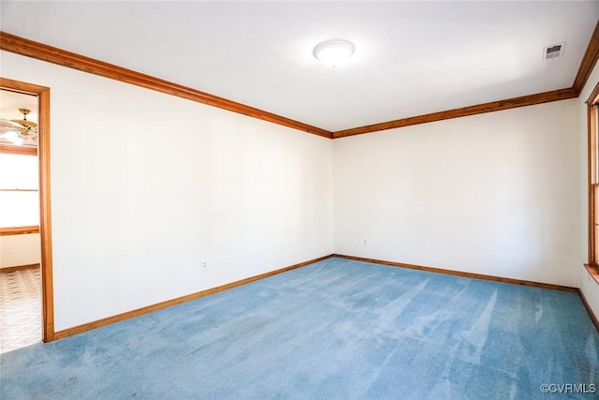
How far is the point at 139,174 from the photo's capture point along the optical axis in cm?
310

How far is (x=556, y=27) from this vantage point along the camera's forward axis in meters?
2.26

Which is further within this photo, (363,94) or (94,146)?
(363,94)

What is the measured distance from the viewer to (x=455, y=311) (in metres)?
3.06

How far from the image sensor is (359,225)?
5586 mm

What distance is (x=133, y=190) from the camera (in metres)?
3.05

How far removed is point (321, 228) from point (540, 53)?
4.04 metres

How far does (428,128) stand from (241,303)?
3.96m

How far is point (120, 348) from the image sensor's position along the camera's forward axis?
7.80 feet

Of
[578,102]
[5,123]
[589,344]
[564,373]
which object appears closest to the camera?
[564,373]

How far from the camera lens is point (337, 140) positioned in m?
5.93

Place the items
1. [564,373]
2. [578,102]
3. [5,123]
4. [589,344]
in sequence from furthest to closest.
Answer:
[5,123] > [578,102] > [589,344] > [564,373]

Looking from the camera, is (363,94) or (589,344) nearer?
(589,344)

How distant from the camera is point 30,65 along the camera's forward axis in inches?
96.4

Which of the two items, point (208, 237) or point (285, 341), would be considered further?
point (208, 237)

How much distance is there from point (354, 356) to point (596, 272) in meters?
2.67

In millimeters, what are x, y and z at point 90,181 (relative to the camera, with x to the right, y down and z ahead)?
(-2031, -182, 2758)

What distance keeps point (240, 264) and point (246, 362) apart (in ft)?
6.76

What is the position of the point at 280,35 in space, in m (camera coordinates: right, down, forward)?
(-0.16, -1.35, 2.33)

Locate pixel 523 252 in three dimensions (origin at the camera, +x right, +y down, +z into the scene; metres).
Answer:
(3.11, 0.73, 3.94)

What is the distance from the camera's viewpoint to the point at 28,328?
2779mm

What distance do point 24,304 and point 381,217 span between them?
528 cm

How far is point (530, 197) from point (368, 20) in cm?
343
